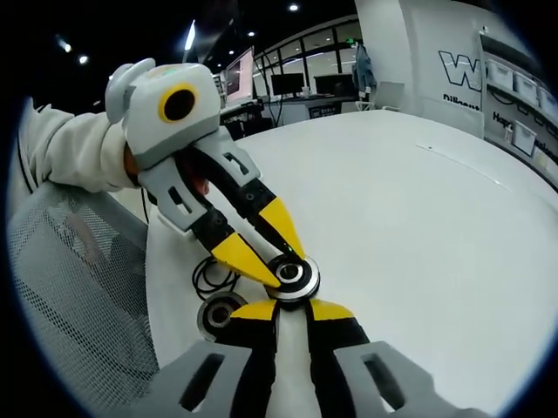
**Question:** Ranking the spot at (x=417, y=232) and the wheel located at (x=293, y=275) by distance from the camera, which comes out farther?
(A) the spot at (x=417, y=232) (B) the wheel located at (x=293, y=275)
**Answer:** A

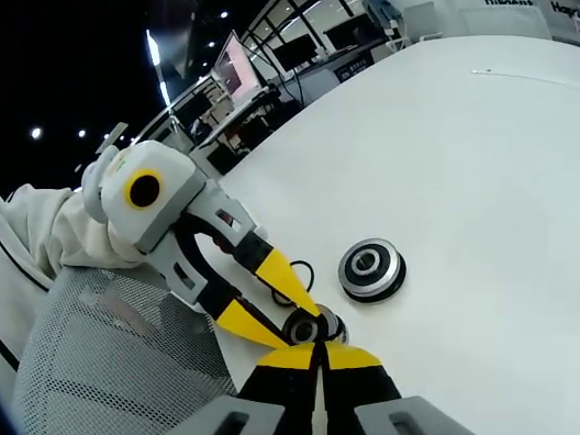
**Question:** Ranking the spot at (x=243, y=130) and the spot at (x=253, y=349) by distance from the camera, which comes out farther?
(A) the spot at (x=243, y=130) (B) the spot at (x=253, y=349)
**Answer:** A

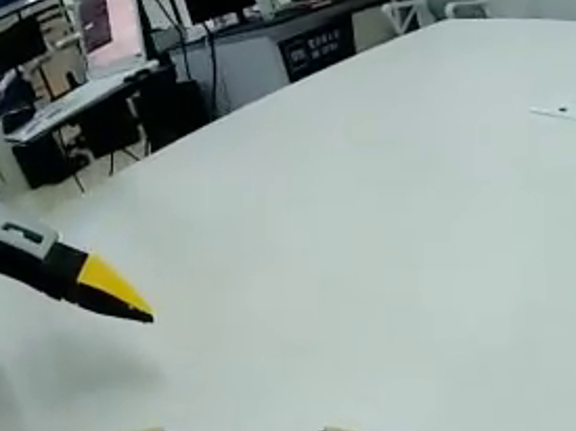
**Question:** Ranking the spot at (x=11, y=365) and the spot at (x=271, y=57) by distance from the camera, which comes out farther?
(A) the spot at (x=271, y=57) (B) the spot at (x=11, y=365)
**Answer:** A

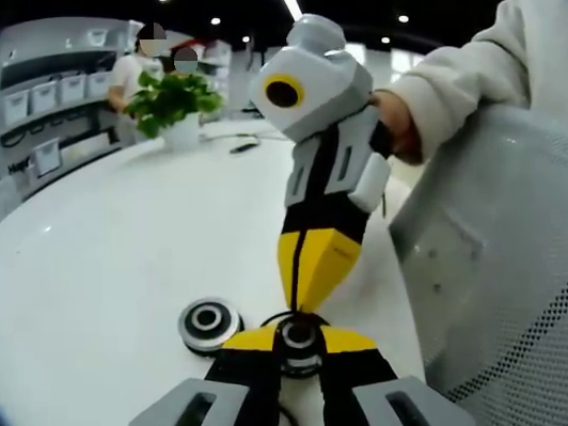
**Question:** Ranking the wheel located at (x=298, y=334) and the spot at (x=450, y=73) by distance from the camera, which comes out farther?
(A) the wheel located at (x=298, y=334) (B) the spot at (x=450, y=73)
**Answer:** B

